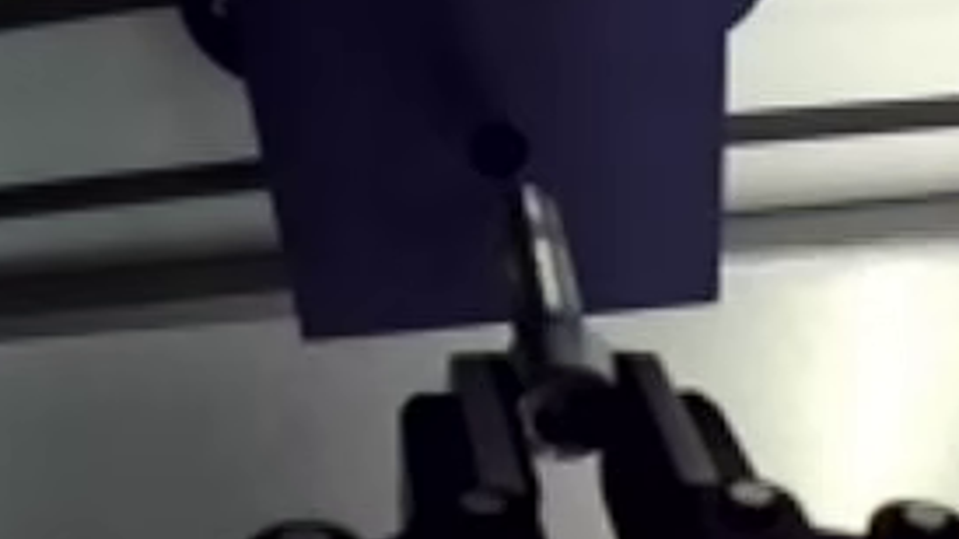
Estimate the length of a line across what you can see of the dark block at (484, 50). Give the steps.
True size ≈ 7.6 cm
Opposite edges: (237, 76), (732, 26)
Size in pixels = √((732 − 237)² + (76 − 26)²) = 498 px
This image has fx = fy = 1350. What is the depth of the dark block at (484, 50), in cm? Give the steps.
Depth = focal length × true size / size in pixels = 1350 × 7.6 / 498 = 20.6 cm
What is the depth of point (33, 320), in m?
0.325
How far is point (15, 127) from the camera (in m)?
0.297
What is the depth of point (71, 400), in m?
0.340
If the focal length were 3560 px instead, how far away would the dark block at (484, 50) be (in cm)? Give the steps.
Depth = focal length × true size / size in pixels = 3560 × 7.6 / 498 = 54.3 cm
